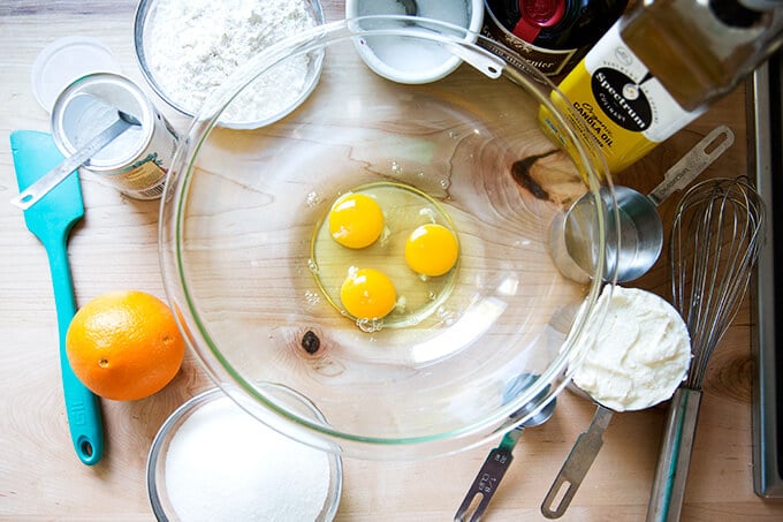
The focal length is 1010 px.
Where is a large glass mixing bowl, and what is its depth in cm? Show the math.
Position in the image: (416, 180)
Endpoints: (195, 349), (582, 135)
Size in pixels = √((582 - 195)² + (349 - 135)²) = 442 px
True size ≈ 30.5 cm
Distance from the camera = focal length × true size / size in pixels = 1010 × 30.5 / 442 = 69.7 cm
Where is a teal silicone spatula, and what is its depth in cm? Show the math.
Position in the image: (54, 243)
Endpoints: (33, 130), (91, 464)
Size in pixels = √((91 - 33)² + (464 - 130)²) = 339 px
True size ≈ 23.8 cm
Distance from the camera = focal length × true size / size in pixels = 1010 × 23.8 / 339 = 70.9 cm
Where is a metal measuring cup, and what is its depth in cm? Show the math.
Position in the image: (632, 218)
Endpoints: (561, 271), (734, 137)
Size in pixels = √((734 - 561)² + (271 - 137)²) = 219 px
True size ≈ 15.1 cm
Distance from the camera = focal length × true size / size in pixels = 1010 × 15.1 / 219 = 69.6 cm
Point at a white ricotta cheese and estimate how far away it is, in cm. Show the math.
Position in the image: (636, 352)
Endpoints: (613, 409), (658, 296)
Size in pixels = √((658 - 613)² + (409 - 296)²) = 122 px
True size ≈ 8.2 cm
Distance from the camera = focal length × true size / size in pixels = 1010 × 8.2 / 122 = 67.9 cm
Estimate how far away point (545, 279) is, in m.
0.701
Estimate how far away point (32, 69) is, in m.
0.719
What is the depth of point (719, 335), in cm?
71.8
